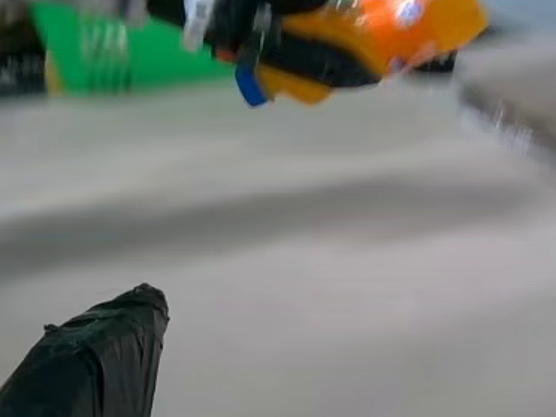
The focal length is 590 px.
| greater camera distance (the point at (76,323), the point at (214,20)) | The point at (214,20). |
| the point at (378,238) depth from viewpoint | 40.0 centimeters. |
| the point at (350,39) ↔ the point at (295,0) distance | 4.0 centimeters. |
| the point at (350,39) z-depth | 34.8 centimeters. |
| further back: the point at (97,5) or the point at (127,402) | The point at (97,5). |
